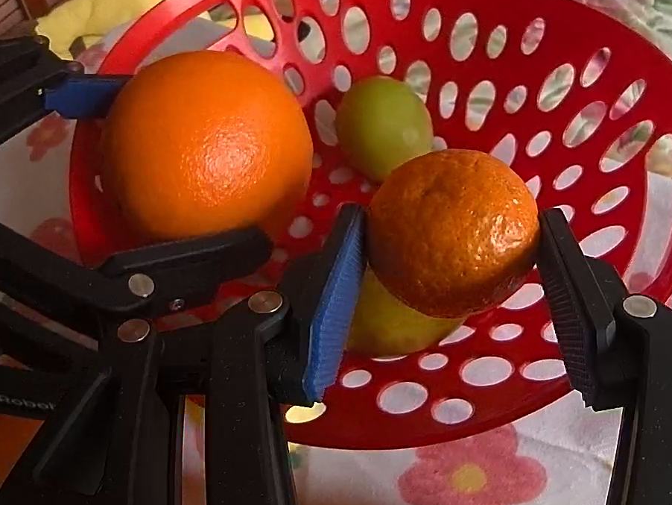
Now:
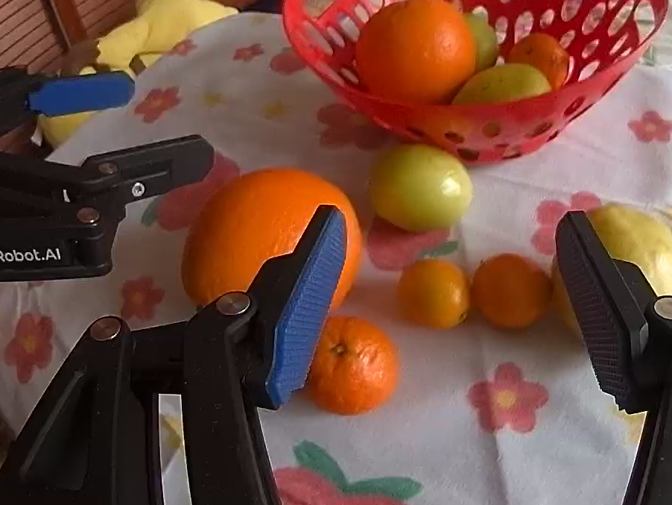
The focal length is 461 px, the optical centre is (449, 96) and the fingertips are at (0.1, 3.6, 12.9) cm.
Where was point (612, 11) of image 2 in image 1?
[615, 125]
